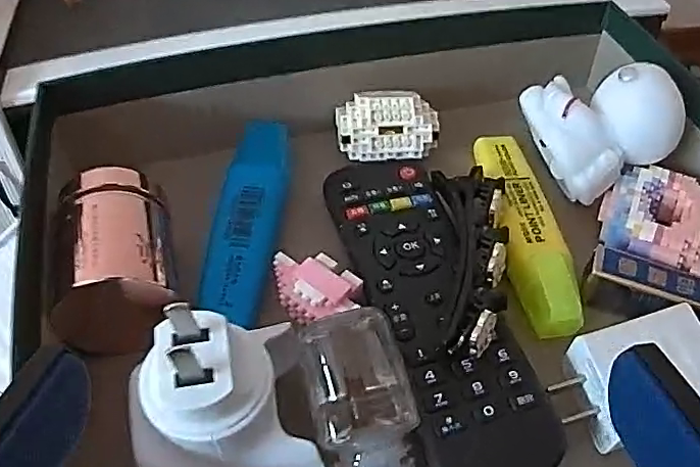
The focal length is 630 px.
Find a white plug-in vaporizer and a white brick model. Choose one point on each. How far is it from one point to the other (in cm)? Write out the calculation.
White plug-in vaporizer: pixel (206, 417), depth ≈ 14.9 cm
White brick model: pixel (390, 123), depth ≈ 26.6 cm
Gap across the image ≈ 9.9 cm
Depth gap = 26.6 - 14.9 = 11.7 cm
Straight-line distance = sqrt(gap across the image^2 + depth gap^2) = sqrt(9.9^2 + 11.7^2) = 15.3 cm
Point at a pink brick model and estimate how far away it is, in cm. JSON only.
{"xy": [669, 215], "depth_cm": 23.2}
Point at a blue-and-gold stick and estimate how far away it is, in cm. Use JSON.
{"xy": [679, 292], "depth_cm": 20.8}
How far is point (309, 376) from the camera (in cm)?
16.9
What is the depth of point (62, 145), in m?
0.242
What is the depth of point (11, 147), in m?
0.871
